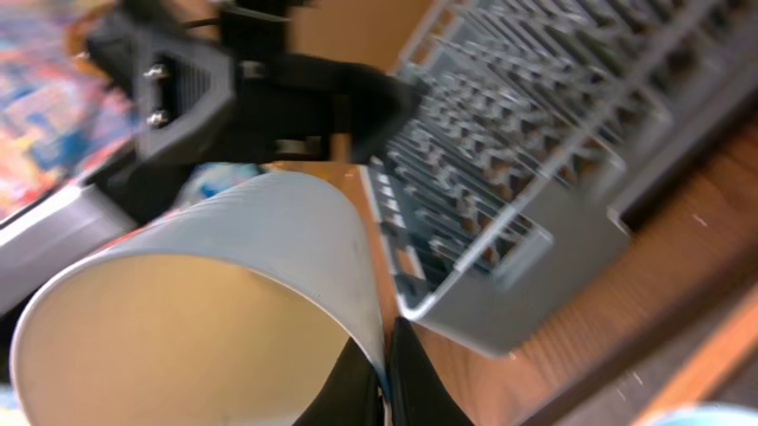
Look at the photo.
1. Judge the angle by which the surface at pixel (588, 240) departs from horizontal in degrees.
87
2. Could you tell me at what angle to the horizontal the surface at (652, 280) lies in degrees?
0
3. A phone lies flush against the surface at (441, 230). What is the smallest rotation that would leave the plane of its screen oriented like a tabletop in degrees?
33
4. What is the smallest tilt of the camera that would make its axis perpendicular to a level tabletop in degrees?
68
